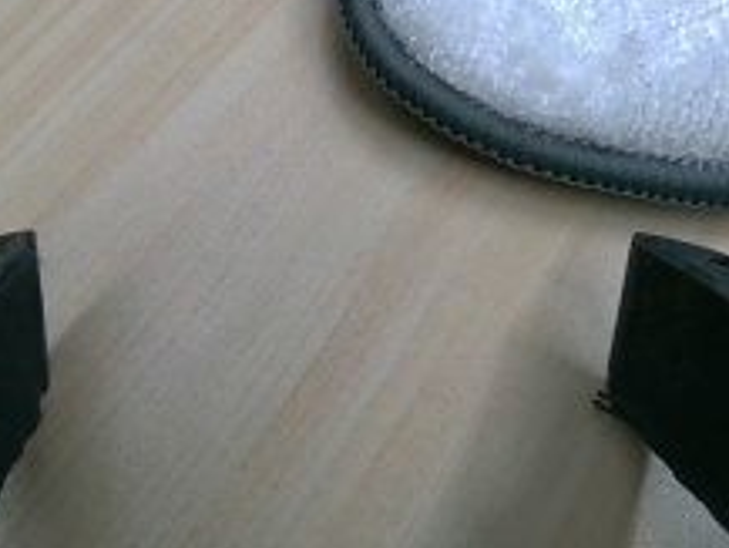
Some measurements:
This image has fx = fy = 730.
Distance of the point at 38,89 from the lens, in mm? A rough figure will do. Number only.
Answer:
119
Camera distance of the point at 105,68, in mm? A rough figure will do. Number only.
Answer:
123
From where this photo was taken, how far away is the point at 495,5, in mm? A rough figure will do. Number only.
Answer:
123
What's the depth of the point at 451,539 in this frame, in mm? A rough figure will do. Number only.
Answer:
100
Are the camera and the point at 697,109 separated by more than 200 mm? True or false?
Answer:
false
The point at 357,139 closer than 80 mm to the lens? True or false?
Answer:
false
